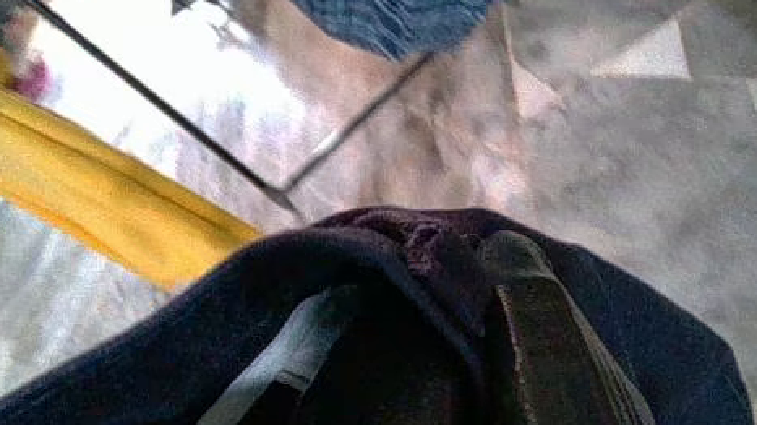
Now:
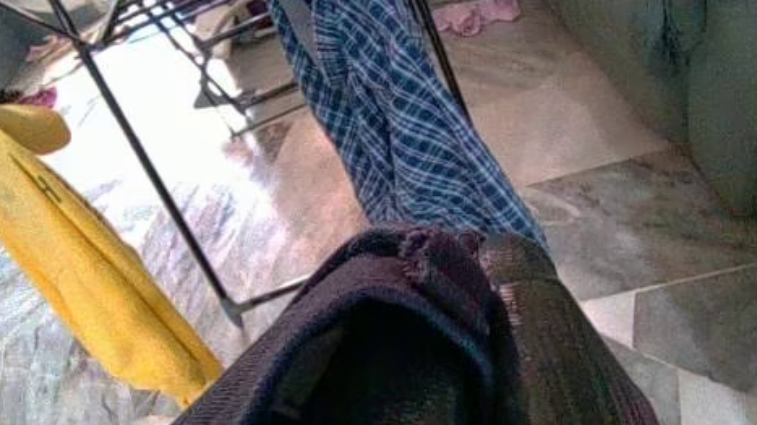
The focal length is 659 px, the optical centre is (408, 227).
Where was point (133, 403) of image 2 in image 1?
hidden
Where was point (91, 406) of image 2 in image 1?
hidden
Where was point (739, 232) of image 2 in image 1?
out of view
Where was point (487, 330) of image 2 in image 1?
on the gripper
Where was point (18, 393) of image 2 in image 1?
hidden
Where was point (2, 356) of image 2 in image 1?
[98, 313]
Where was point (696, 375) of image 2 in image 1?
out of view
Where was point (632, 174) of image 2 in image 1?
out of view
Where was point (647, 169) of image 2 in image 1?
out of view
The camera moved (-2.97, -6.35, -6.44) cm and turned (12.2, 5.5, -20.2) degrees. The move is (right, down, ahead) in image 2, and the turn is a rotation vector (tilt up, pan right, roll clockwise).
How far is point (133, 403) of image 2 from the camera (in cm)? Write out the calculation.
Same point in image 1: hidden, so can't triangulate
Estimated depth: about 122.6 cm
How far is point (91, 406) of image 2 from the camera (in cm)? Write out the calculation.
Same point in image 1: hidden, so can't triangulate
Estimated depth: about 125.7 cm
